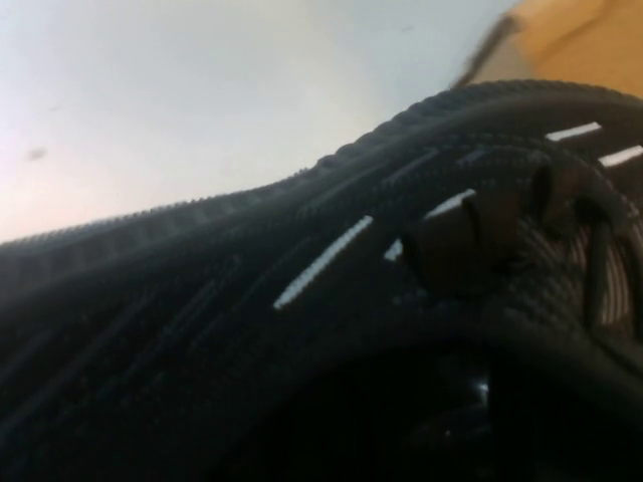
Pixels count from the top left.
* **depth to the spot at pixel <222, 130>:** 383 mm
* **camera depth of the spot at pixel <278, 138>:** 384 mm
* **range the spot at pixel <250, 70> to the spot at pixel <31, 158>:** 146 mm
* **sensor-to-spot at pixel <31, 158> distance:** 375 mm
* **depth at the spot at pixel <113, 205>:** 374 mm
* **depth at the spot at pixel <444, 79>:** 392 mm
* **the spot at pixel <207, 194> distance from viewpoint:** 377 mm
